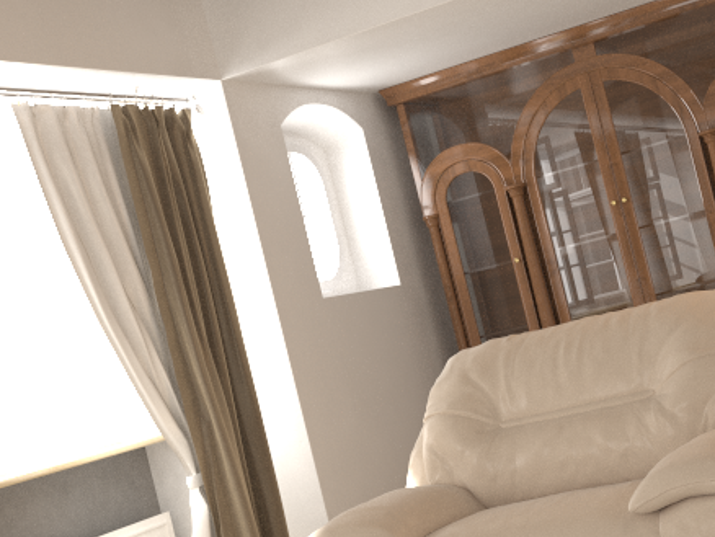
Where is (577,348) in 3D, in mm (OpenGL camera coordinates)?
(606, -221, -3968)

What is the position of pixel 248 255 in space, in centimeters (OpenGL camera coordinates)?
(-49, 6, -671)

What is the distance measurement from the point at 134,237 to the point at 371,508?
8.95ft

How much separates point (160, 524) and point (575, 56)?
3.09 m

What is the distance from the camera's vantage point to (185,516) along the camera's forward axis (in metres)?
6.98

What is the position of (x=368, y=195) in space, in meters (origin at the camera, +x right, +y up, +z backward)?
(0.06, 0.39, -7.77)

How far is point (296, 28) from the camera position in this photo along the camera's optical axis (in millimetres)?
6499

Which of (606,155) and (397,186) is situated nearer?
(606,155)

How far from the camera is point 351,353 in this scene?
23.3 ft

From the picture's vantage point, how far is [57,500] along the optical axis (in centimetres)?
650

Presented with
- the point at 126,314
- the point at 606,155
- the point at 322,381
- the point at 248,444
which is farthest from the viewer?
the point at 606,155

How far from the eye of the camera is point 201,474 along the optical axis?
6.10 metres

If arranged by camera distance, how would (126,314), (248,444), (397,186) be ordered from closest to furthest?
(126,314)
(248,444)
(397,186)

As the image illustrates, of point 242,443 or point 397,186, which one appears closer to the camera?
point 242,443

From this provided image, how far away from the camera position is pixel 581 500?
3466 millimetres

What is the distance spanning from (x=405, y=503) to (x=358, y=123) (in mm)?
4192

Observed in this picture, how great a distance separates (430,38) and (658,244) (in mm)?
1571

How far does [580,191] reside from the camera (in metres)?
7.41

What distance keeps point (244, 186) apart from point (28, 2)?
138 centimetres

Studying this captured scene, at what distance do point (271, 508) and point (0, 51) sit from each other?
2.23 m

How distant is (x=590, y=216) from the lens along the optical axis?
7395mm

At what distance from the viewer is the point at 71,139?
6043mm
